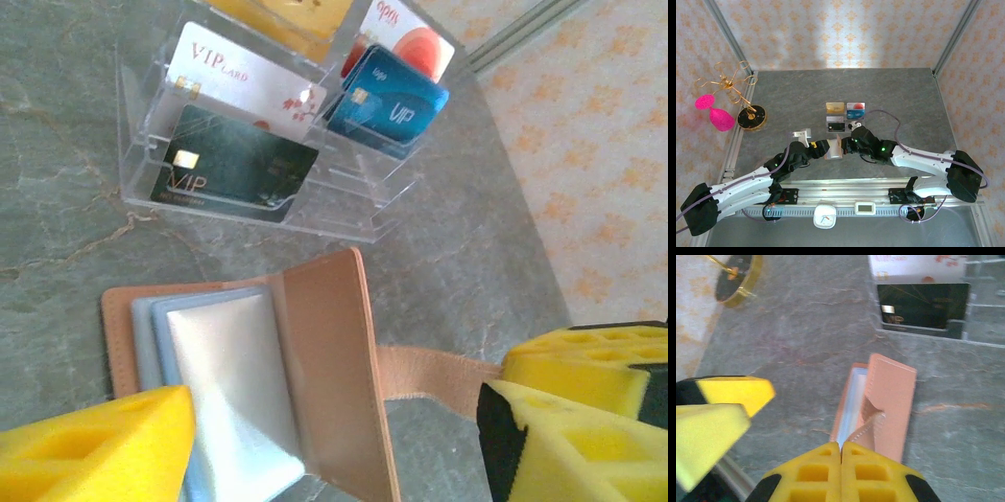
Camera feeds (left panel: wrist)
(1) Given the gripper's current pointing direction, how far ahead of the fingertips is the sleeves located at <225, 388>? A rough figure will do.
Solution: Approximately 7cm.
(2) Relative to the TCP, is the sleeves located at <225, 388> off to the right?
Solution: nope
